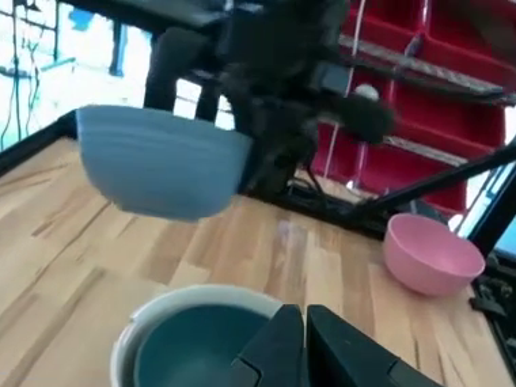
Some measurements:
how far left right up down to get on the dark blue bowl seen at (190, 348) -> 67 millimeters left, 151 millimeters down
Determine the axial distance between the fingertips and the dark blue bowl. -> Around 225 millimeters
